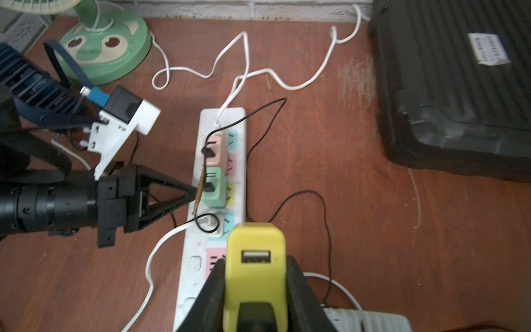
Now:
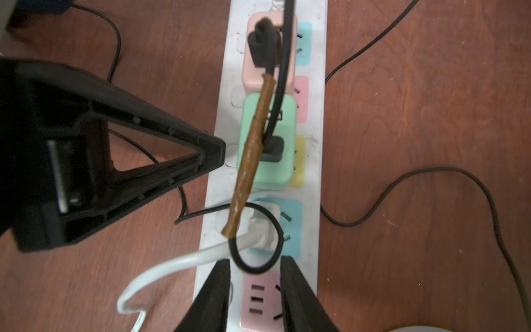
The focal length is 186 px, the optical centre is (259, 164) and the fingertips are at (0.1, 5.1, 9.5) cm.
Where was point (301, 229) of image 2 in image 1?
[233, 225]
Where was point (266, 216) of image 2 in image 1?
[214, 216]
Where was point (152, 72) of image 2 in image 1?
[156, 154]
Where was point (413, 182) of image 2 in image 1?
[293, 200]
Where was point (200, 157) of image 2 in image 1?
[187, 195]
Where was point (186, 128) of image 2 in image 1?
[181, 184]
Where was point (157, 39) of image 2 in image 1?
[160, 136]
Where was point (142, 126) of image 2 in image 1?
[166, 185]
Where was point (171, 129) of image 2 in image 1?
[175, 184]
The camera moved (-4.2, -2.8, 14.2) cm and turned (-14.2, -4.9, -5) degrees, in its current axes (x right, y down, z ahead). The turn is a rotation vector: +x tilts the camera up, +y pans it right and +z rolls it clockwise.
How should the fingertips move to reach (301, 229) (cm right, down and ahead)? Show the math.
Match in image 1: (233, 225)
Lens distortion: small
With the camera's turn undone = (233, 225) rotated by (14.2, 4.9, 5) degrees = (247, 175)
Shift in x = 247 - 301 = -54 px
Pixels from centre = 247 - 259 = -12 px
Depth = (focal length × move right - pixels from centre × move ahead) / shift = (186 × (-4.2) - (-12) × 14.2) / (-54) = (-781.2 - (-170.4)) / (-54) = -610.8 / (-54) = 11.3 cm
Right of the camera ≈ 2.5 cm
Down from the camera ≈ 3.6 cm
From the fingertips = (right, down, depth) - fingertips = (2.5, 3.6, 11.3) - (0.1, 5.1, 9.5) = (2.4, -1.5, 1.8) cm
Between the fingers? no
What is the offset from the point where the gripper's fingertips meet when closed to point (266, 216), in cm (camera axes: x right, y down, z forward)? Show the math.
Match in image 1: (214, 216)
Lens distortion: small, but non-square pixels can throw off triangulation
Depth by eye ≈ 10.9 cm
Right of the camera ≈ 0.4 cm
Down from the camera ≈ 2.8 cm
From the fingertips = (right, down, depth) - fingertips = (0.4, 2.8, 10.9) - (0.1, 5.1, 9.5) = (0.3, -2.3, 1.4) cm
Between the fingers? no
